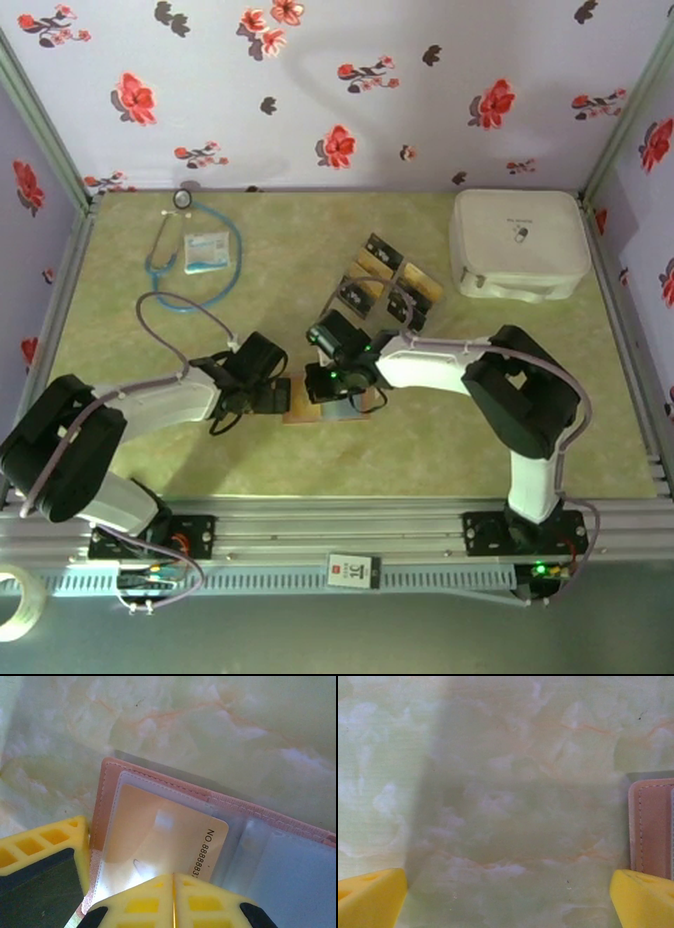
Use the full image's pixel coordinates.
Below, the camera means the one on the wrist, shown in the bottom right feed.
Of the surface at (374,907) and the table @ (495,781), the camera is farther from the table @ (495,781).
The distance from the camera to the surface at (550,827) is 9.3 cm.
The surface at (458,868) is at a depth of 9.5 cm.
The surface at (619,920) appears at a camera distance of 9.4 cm.
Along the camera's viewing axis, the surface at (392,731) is 9.3 cm out.
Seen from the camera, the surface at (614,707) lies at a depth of 9.1 cm.
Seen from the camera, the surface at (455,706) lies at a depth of 9.3 cm.
